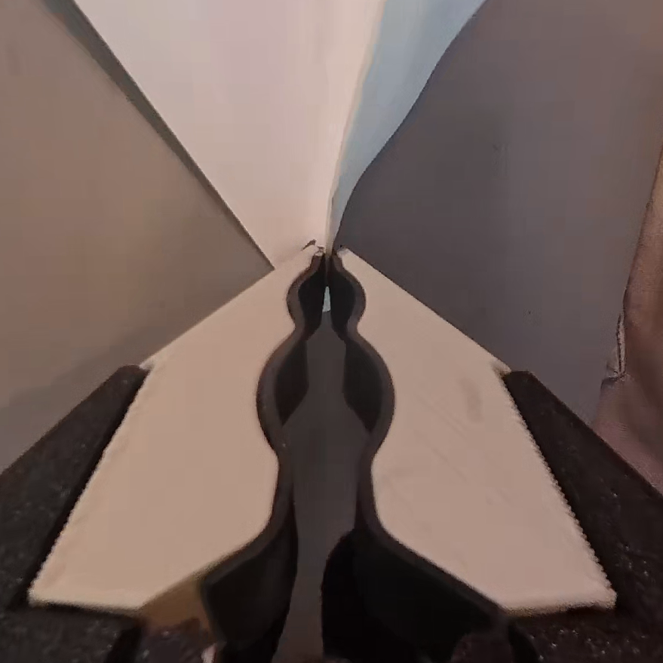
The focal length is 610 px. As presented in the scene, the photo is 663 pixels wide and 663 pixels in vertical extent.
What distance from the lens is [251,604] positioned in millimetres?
71

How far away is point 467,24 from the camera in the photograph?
0.176 m

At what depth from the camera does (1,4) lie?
0.380ft

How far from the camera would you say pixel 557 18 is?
0.643ft

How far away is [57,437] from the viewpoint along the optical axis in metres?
0.084

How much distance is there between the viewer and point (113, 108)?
128 mm

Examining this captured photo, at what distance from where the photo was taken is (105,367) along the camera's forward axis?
131 mm

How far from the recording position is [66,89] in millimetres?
123
